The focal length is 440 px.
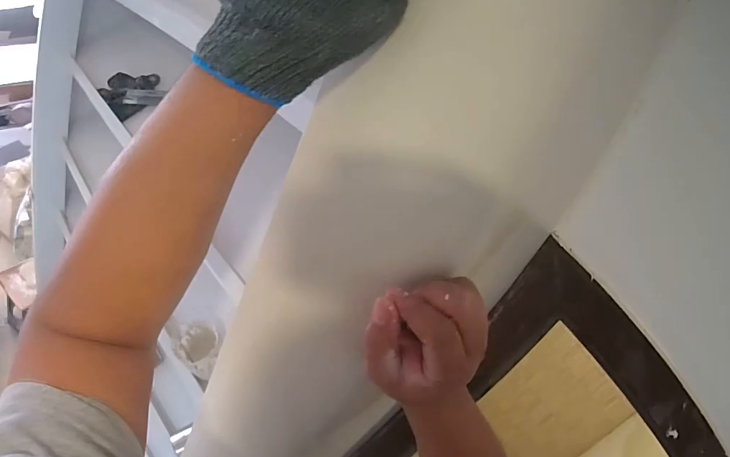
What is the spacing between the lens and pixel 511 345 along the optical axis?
2.032ft

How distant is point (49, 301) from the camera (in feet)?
0.717

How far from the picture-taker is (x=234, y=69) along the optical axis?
0.685ft

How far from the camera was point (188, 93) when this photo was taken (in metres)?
0.223
